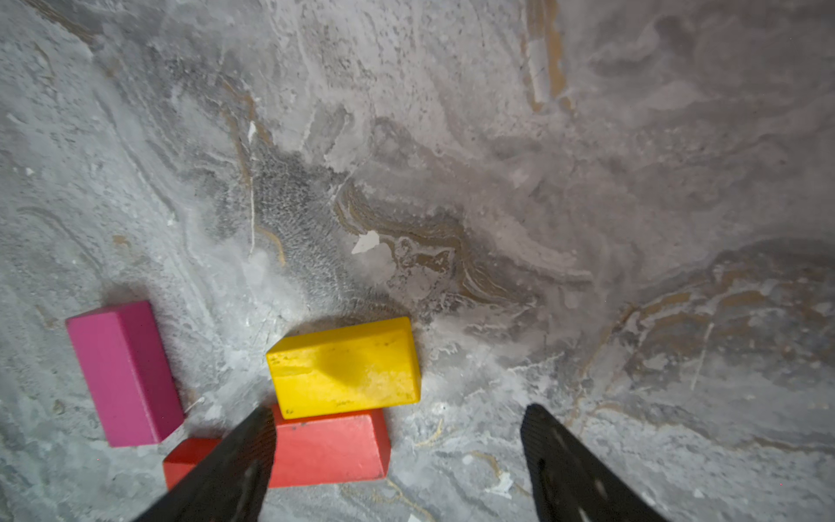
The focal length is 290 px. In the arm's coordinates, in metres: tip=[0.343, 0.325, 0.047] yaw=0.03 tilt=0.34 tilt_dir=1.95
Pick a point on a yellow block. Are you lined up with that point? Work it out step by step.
Yellow block: at (349, 368)
Where the gripper would land: (408, 394)
Offset right in the image ≈ -0.023 m
Offset up in the image ≈ 0.009 m
Image right, in the arm's axes = (cos(yaw), sin(yaw)) = (cos(0.03), sin(0.03)) = (1.000, 0.030)
Image up, in the arm's axes = (-sin(yaw), cos(yaw)) = (-0.030, 1.000)
Move = offset right × image right + offset up × image up = -0.023 × (1.000, 0.030) + 0.009 × (-0.030, 1.000) = (-0.023, 0.008) m
Goal = tip + move = (0.343, 0.325) + (-0.023, 0.008) = (0.320, 0.333) m
Length of the move = √((-0.023)² + 0.008²) = 0.024 m
Lined up (within 0.02 m)? 0.024 ≥ 0.02, so no
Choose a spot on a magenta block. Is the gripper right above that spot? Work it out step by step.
Magenta block: at (114, 336)
Where the gripper would land: (408, 394)
Offset right in the image ≈ -0.126 m
Offset up in the image ≈ 0.016 m
Image right, in the arm's axes = (cos(yaw), sin(yaw)) = (cos(0.03), sin(0.03)) = (1.000, 0.030)
Image up, in the arm's axes = (-sin(yaw), cos(yaw)) = (-0.030, 1.000)
Move = offset right × image right + offset up × image up = -0.126 × (1.000, 0.030) + 0.016 × (-0.030, 1.000) = (-0.126, 0.012) m
Goal = tip + move = (0.343, 0.325) + (-0.126, 0.012) = (0.217, 0.337) m
Length of the move = √((-0.126)² + 0.012²) = 0.127 m
Lined up (within 0.02 m)? 0.127 ≥ 0.02, so no
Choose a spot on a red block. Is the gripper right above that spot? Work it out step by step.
Red block: at (192, 450)
Where the gripper would land: (408, 394)
Offset right in the image ≈ -0.103 m
Offset up in the image ≈ -0.041 m
Image right, in the arm's axes = (cos(yaw), sin(yaw)) = (cos(0.03), sin(0.03)) = (1.000, 0.030)
Image up, in the arm's axes = (-sin(yaw), cos(yaw)) = (-0.030, 1.000)
Move = offset right × image right + offset up × image up = -0.103 × (1.000, 0.030) + (-0.041) × (-0.030, 1.000) = (-0.102, -0.044) m
Goal = tip + move = (0.343, 0.325) + (-0.102, -0.044) = (0.241, 0.281) m
Length of the move = √((-0.102)² + (-0.044)²) = 0.111 m
Lined up (within 0.02 m)? 0.111 ≥ 0.02, so no
